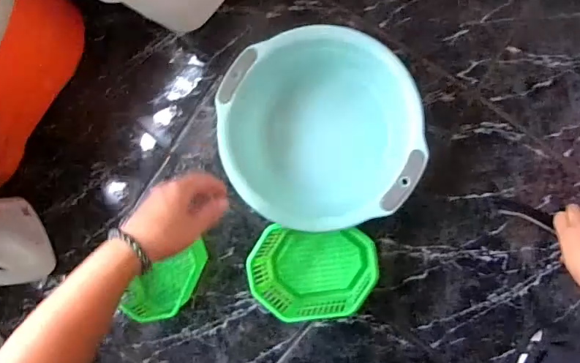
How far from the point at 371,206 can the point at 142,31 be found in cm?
50.6

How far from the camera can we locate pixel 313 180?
1.829ft

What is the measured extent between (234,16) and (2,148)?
18.63 inches

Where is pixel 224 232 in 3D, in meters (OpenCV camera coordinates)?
(-0.101, 0.079, 0.688)

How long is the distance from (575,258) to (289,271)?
0.40 meters

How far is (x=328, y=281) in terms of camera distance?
636 millimetres

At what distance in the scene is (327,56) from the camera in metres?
0.55

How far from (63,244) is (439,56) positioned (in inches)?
28.51

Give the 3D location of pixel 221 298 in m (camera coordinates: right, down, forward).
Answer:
(-0.107, 0.184, 0.690)

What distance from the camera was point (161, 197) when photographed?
426mm

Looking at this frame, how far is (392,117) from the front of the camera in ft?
1.75

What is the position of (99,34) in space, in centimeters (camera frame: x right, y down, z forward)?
(-34.9, -26.5, 74.2)

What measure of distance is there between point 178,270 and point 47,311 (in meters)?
0.37

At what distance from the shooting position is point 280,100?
56.7cm

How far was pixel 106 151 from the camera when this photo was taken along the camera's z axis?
751mm

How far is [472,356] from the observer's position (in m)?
0.60

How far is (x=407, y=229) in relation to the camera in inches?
24.47
